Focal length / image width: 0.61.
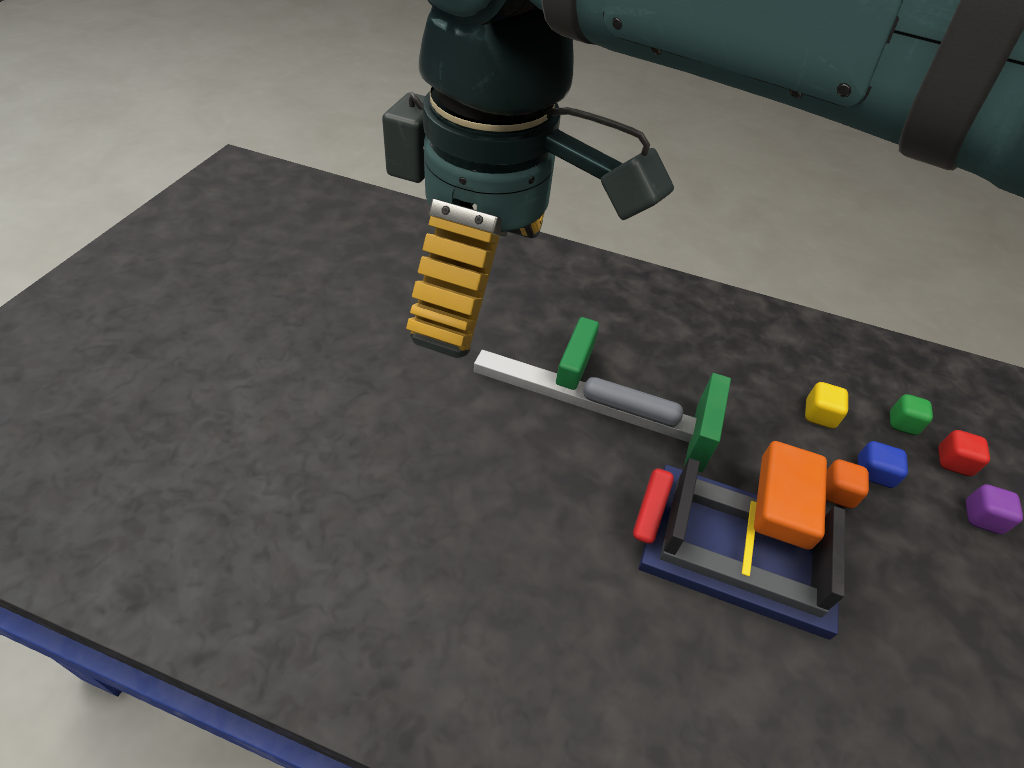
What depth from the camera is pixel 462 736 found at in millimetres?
670

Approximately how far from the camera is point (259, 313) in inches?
41.70

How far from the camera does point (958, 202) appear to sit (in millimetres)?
3146

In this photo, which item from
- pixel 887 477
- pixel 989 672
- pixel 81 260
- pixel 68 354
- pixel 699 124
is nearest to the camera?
pixel 989 672

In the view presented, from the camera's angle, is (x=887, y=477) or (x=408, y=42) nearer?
(x=887, y=477)

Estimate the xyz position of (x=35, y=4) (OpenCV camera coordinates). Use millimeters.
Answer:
(-2874, -2289, 3834)

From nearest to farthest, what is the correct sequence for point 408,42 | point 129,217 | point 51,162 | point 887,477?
point 887,477 < point 129,217 < point 51,162 < point 408,42

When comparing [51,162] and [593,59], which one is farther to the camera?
[593,59]

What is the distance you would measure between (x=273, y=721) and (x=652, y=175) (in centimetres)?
66.2

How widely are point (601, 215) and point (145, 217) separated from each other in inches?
78.96

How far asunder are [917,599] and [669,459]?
0.35 metres

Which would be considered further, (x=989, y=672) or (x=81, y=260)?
(x=81, y=260)

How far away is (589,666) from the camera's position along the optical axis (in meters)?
0.73

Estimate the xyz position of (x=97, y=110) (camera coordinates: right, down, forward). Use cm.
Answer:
(-201.0, -132.6, 308.3)

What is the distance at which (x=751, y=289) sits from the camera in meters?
2.57

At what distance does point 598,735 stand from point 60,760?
4.278 feet

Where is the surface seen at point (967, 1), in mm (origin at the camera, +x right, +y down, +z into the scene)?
(109, -92, 152)

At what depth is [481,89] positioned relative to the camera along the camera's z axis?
280 millimetres

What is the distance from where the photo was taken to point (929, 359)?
111.3 cm

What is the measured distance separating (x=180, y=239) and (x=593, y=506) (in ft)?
2.93

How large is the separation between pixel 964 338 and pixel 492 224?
2.78m

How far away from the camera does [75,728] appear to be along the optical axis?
4.529 ft

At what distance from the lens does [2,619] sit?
75.8cm
